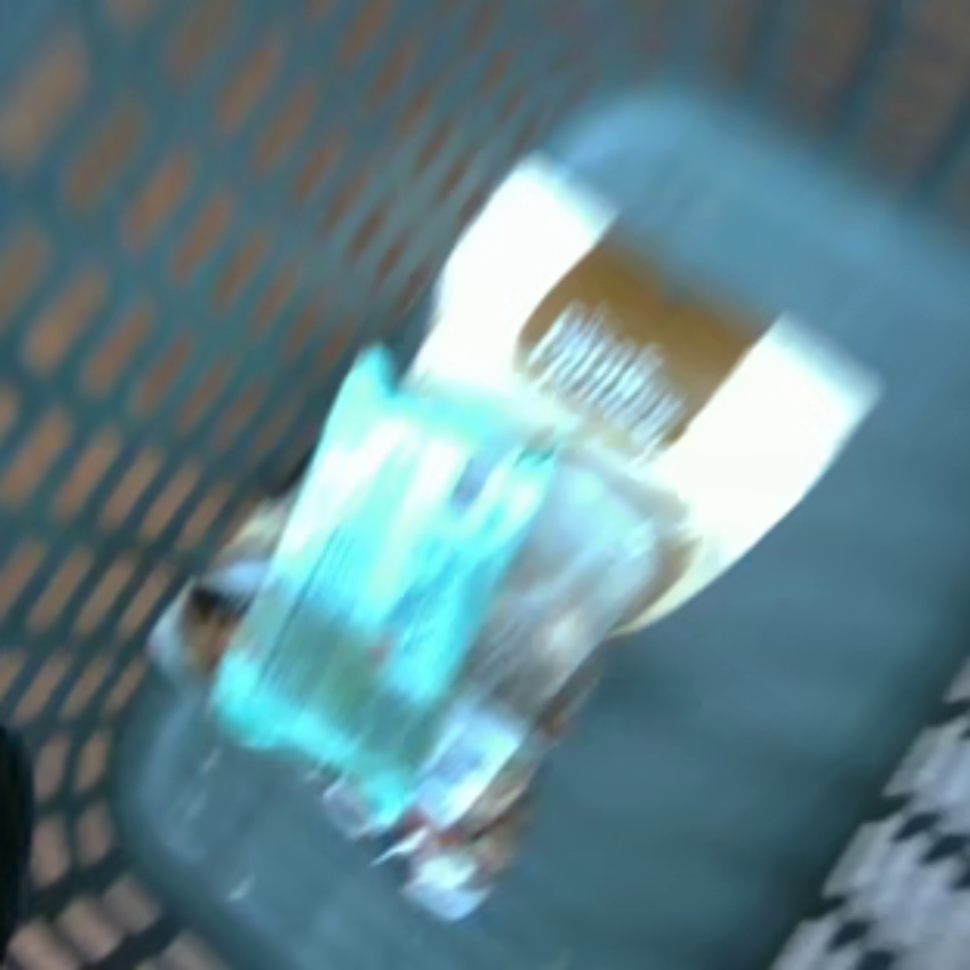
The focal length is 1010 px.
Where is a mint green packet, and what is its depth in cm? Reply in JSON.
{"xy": [424, 489], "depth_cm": 33.8}
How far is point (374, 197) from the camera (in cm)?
31.0
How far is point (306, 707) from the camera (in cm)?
32.1
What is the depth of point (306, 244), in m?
0.294
